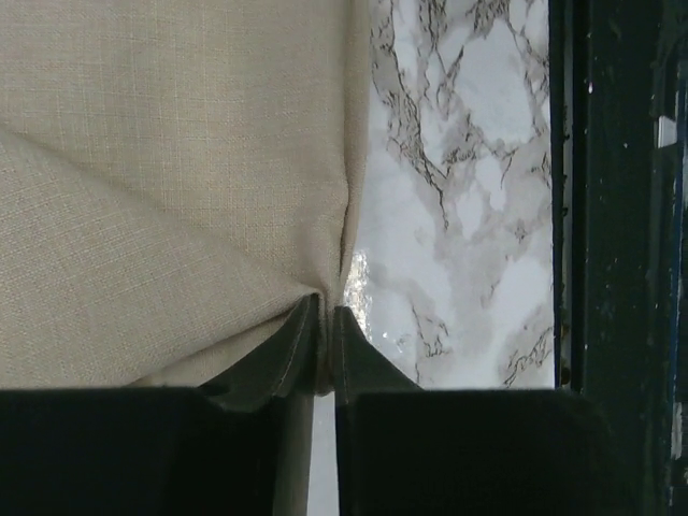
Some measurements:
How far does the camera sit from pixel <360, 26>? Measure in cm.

18.0 centimeters

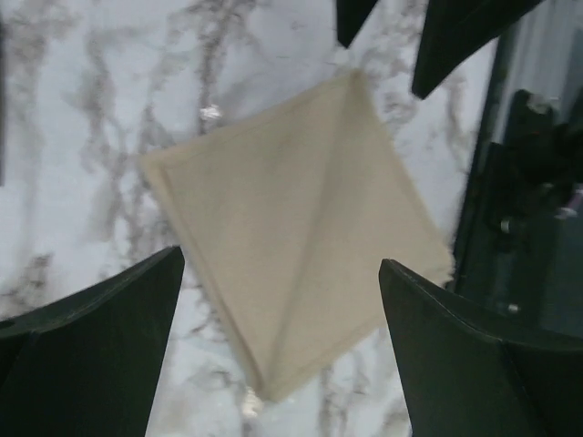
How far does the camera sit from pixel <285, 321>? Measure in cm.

34.1 centimeters

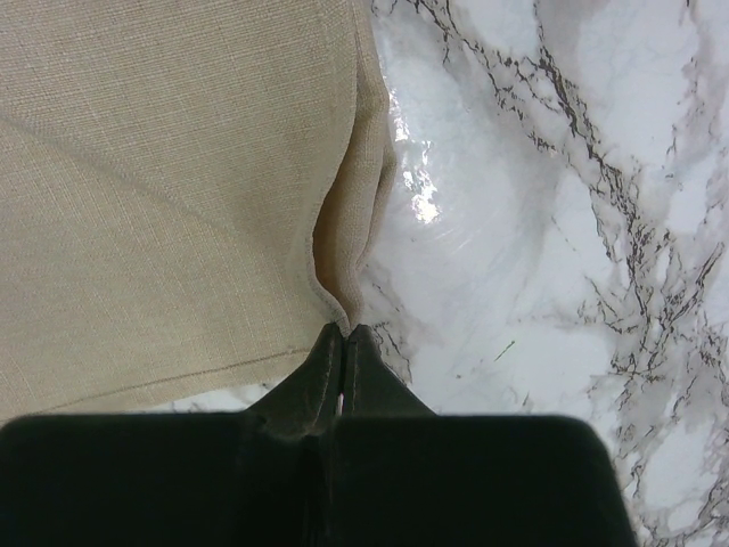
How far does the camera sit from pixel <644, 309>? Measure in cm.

21.1 centimeters

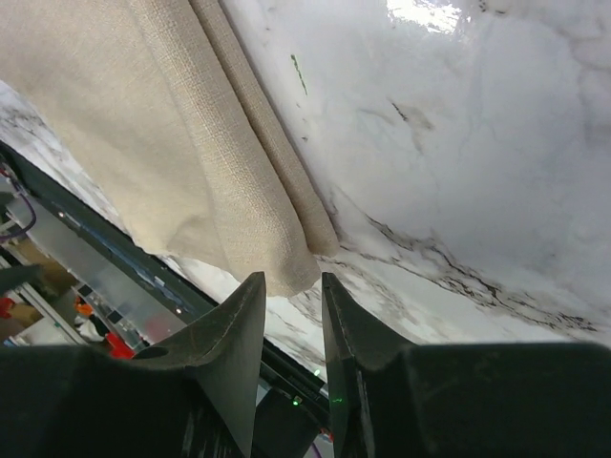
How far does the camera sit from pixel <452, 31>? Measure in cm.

8.9 centimeters

